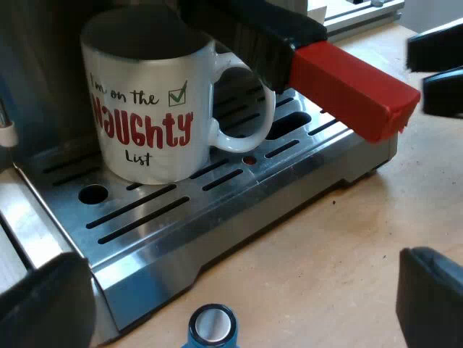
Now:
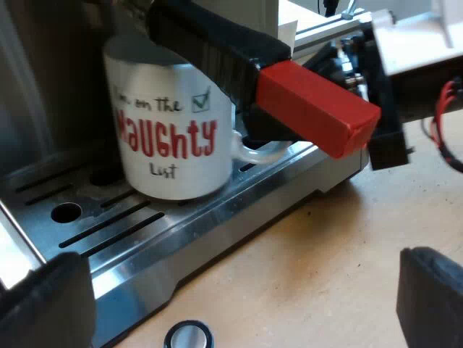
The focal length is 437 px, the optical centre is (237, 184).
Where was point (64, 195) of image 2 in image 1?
[91, 177]
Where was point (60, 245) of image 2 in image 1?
[87, 226]
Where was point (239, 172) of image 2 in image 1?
[263, 159]
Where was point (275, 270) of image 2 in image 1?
[299, 259]
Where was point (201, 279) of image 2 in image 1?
[224, 265]
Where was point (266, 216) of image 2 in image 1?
[291, 204]
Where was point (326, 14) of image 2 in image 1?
[354, 2]
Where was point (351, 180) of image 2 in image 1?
[378, 170]
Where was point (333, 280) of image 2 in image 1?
[358, 271]
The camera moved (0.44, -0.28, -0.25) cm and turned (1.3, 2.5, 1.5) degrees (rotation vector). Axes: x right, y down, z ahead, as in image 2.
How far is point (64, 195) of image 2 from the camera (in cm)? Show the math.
Same point in image 1: (91, 177)
Lens distortion: small
With the camera's turn undone = (91, 177) rotated by (-1.3, -2.5, -1.5) degrees = (69, 191)
Disparity in x = 69 - 64 = 5 px, too small to triangulate
Depth: about 30.5 cm
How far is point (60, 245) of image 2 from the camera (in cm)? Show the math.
Same point in image 1: (87, 226)
Lens distortion: small
With the camera's turn undone = (87, 226) rotated by (-1.3, -2.5, -1.5) degrees = (66, 241)
Disparity in x = 66 - 60 = 6 px, too small to triangulate
Depth: about 27.6 cm
